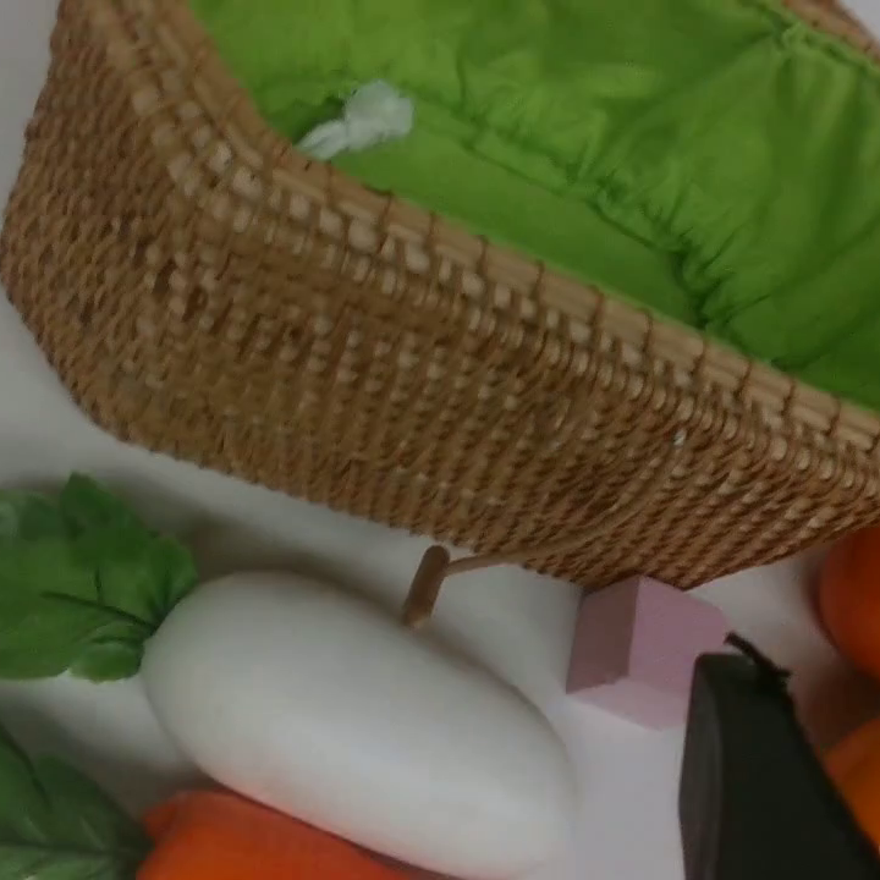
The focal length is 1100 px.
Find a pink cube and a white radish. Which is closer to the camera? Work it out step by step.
Pink cube: at (649, 627), depth ≈ 34.6 cm
White radish: at (350, 725), depth ≈ 27.0 cm
Comparison: 27.0 < 34.6
Answer: white radish
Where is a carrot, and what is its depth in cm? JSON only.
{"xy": [225, 839], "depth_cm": 25.8}
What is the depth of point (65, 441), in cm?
31.4
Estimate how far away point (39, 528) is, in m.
0.273
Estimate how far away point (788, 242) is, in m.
0.397
